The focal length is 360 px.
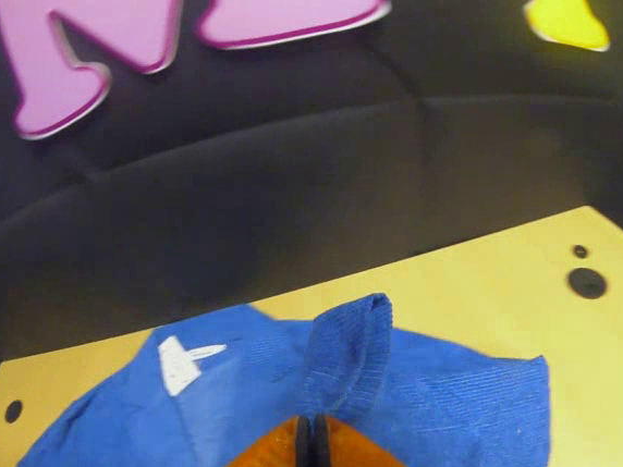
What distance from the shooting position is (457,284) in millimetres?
352

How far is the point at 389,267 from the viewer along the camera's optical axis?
40.9cm

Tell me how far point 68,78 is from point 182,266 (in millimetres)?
279

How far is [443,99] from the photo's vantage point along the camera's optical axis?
1.051 feet

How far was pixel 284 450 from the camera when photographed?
105 mm

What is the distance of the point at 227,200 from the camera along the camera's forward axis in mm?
359

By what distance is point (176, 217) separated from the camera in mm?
359

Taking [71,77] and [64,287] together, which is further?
[64,287]

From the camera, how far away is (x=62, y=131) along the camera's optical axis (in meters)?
0.270

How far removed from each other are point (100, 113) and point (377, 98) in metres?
0.264

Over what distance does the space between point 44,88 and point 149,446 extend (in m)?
0.392

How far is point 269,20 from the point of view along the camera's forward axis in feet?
0.815

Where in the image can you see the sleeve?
(478, 410)

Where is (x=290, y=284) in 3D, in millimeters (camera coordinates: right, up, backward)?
(-27, -75, -444)

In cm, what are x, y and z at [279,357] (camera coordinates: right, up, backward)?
(-2.8, -12.4, -28.9)

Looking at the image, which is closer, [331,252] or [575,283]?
[575,283]

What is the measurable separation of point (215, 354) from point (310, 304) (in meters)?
0.131

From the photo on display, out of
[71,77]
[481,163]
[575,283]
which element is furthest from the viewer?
[481,163]
